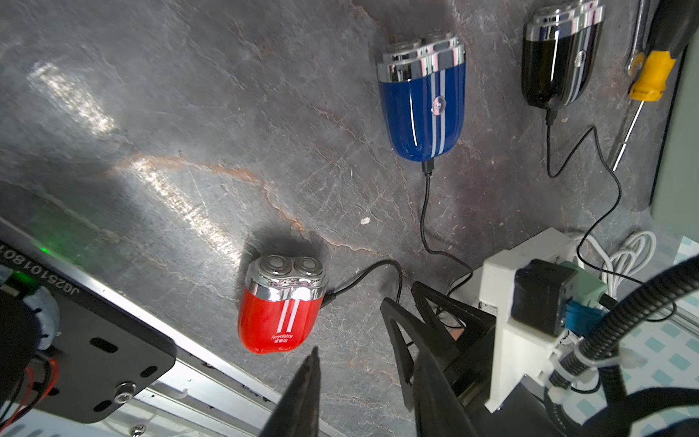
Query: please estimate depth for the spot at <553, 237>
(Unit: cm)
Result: ~32.4 cm
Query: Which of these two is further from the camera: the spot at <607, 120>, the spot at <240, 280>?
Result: The spot at <607, 120>
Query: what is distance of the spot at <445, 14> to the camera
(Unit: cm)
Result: ~18.0 cm
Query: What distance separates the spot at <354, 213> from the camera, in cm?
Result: ~22.1 cm
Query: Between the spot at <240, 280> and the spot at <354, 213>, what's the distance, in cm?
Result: ~9.4 cm
